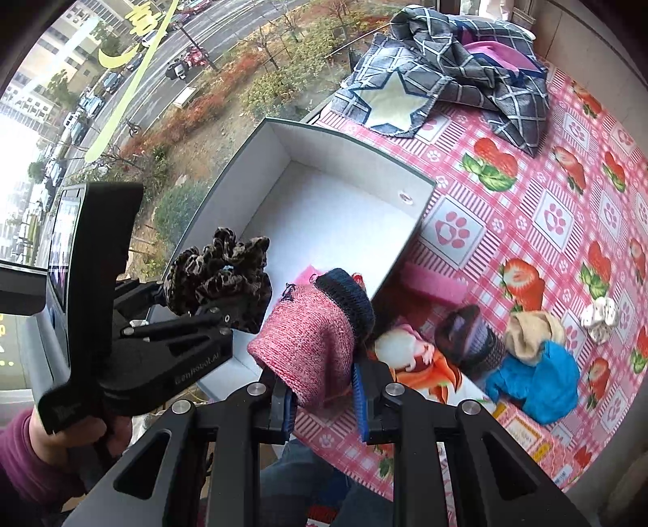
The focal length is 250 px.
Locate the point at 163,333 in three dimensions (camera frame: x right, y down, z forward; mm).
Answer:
(-94, 32, 119)

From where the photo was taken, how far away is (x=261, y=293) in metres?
0.200

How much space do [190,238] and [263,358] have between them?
216 mm

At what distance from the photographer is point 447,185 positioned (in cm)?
27.9

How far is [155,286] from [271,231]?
0.180m

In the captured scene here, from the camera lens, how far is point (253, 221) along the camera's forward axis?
328 millimetres

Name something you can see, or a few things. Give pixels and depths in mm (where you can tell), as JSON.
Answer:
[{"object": "pink strawberry tablecloth", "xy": [526, 202], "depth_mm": 248}, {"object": "scrunchie", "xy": [218, 275], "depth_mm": 172}, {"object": "beige sock", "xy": [530, 328], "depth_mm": 199}, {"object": "pink sponge", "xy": [433, 279], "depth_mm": 231}, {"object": "blue cloth", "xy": [538, 381]}, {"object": "dark striped sock", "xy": [470, 336], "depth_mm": 204}]

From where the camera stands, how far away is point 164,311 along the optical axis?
9.88 inches

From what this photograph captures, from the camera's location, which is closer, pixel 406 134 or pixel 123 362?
pixel 123 362

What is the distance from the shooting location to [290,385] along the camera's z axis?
0.265ft

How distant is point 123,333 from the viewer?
100 millimetres

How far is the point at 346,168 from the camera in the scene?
27.1 centimetres

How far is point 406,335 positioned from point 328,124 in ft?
1.019

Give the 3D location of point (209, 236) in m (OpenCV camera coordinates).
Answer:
(-0.138, -0.048, 0.271)

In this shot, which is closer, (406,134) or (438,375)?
(438,375)

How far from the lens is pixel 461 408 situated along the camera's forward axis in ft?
0.202

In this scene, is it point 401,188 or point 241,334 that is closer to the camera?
point 401,188

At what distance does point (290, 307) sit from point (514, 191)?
33.8cm
